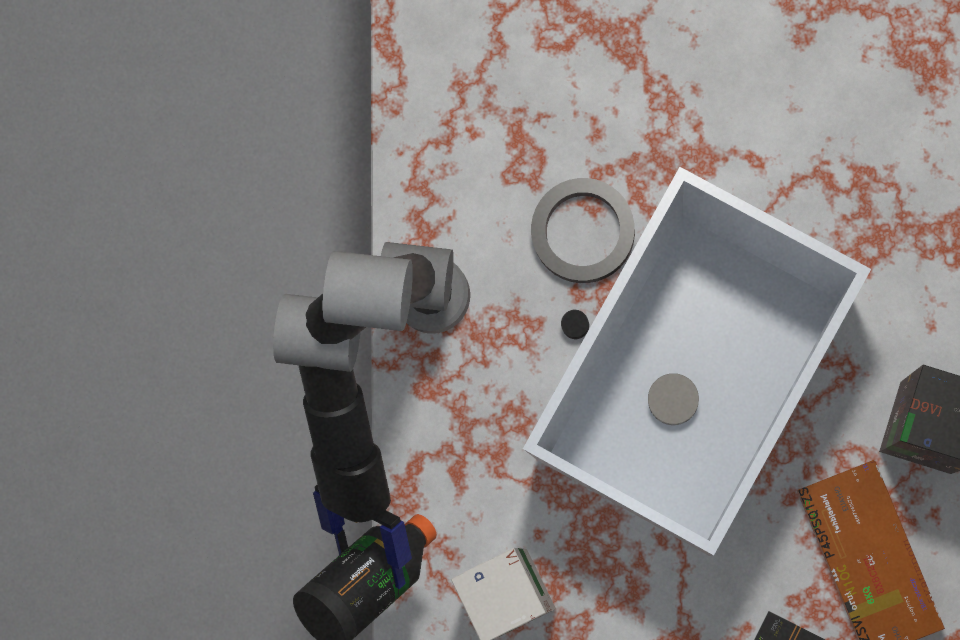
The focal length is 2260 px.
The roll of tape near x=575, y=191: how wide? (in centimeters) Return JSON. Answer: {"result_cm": 10}
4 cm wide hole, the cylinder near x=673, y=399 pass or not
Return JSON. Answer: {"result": false}
